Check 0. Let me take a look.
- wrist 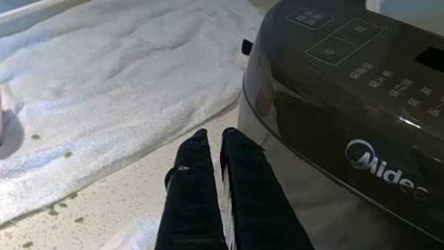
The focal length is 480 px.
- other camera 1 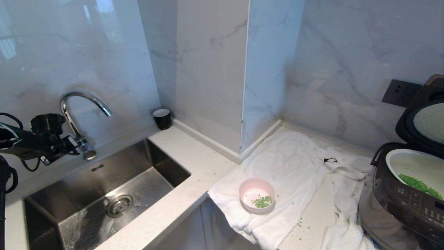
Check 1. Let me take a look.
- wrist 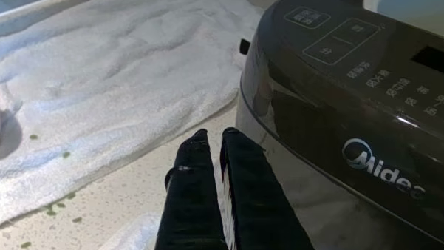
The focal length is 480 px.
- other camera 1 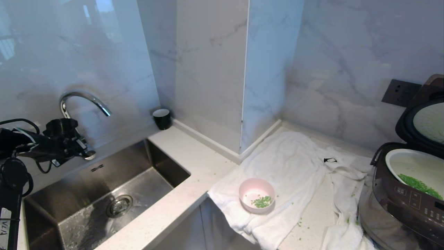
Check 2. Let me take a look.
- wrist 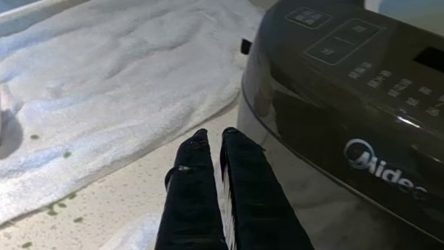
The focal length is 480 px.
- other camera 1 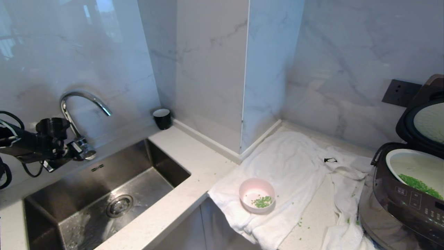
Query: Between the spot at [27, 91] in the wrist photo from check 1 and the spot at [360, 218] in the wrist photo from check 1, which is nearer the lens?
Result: The spot at [360, 218] in the wrist photo from check 1 is the nearer one.
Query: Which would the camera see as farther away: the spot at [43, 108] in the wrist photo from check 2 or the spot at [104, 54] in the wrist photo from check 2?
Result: The spot at [104, 54] in the wrist photo from check 2, it's more distant.
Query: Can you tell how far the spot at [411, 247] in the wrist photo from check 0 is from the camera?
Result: Close to 22.4 cm.
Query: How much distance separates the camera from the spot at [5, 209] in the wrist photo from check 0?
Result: That's 38.6 cm.
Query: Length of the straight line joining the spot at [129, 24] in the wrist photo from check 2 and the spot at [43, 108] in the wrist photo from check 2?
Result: Around 22.0 cm, point to point.
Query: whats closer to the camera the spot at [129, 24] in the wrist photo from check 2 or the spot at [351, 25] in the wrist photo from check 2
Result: Closer: the spot at [351, 25] in the wrist photo from check 2
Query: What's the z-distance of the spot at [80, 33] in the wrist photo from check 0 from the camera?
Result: Depth: 64.0 cm.
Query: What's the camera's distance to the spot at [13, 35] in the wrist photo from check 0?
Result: 59.7 cm or so.
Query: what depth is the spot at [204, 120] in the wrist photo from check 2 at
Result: Close to 51.6 cm.
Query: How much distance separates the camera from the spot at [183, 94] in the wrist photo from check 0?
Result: Depth: 54.7 cm.
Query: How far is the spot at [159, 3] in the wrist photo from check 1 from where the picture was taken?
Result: Somewhere near 72.7 cm.
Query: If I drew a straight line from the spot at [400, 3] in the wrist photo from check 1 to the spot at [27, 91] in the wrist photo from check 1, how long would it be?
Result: Approximately 38.9 cm.
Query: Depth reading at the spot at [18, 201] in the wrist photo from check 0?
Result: Estimated at 39.5 cm.
